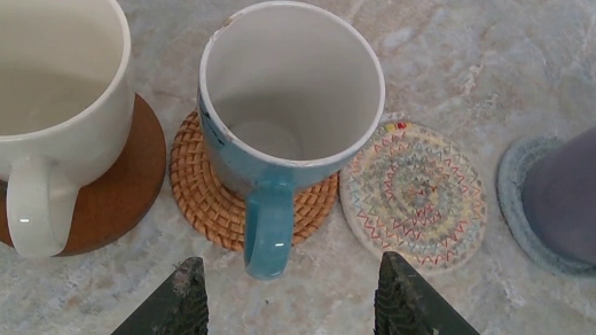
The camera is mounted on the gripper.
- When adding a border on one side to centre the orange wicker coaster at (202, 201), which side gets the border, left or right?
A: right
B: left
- B
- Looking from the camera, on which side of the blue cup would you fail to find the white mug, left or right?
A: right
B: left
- A
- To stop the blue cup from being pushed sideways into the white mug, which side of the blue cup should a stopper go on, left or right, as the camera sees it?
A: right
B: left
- B
